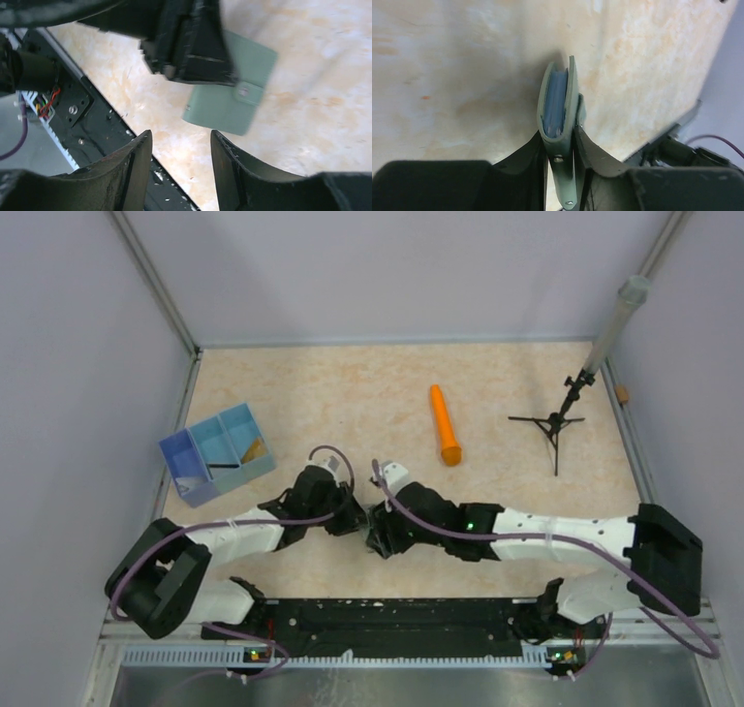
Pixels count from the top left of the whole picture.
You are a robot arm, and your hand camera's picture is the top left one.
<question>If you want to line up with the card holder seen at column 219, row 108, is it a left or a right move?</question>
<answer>right</answer>
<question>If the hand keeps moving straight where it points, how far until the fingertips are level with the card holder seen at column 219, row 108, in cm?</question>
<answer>5.7</answer>
